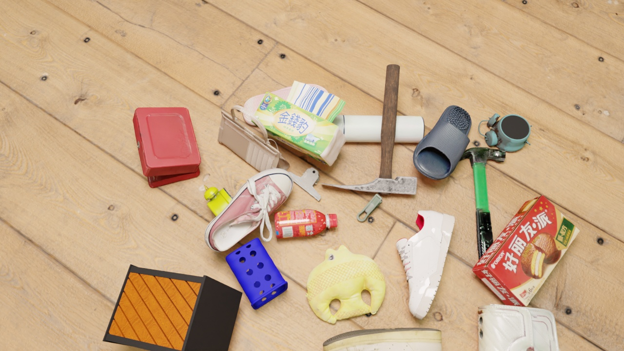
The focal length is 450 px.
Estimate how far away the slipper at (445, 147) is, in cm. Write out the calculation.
Opposite edges: (469, 114), (422, 174)
Actual span across the line of sight ≈ 17.7 cm
Span in pixels = √((469 − 422)² + (174 − 114)²) = 76 px
Distance from the camera = focal length × actual span ÷ span in pixels = 450 × 17.7 ÷ 76 = 104.8 cm
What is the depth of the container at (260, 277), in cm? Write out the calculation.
Opposite edges: (239, 247), (272, 299)
Actual span across the line of sight ≈ 12.9 cm
Span in pixels = √((272 − 239)² + (299 − 247)²) = 62 px
Distance from the camera = focal length × actual span ÷ span in pixels = 450 × 12.9 ÷ 62 = 93.6 cm
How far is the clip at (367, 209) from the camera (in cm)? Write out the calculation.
Opposite edges: (380, 195), (358, 221)
Actual span across the line of sight ≈ 7.7 cm
Span in pixels = √((380 − 358)² + (221 − 195)²) = 34 px
Distance from the camera = focal length × actual span ÷ span in pixels = 450 × 7.7 ÷ 34 = 101.9 cm
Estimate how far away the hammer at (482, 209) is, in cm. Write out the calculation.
Opposite edges: (494, 149), (478, 258)
Actual span across the line of sight ≈ 25.5 cm
Span in pixels = √((494 − 478)² + (258 − 149)²) = 110 px
Distance from the camera = focal length × actual span ÷ span in pixels = 450 × 25.5 ÷ 110 = 104.3 cm
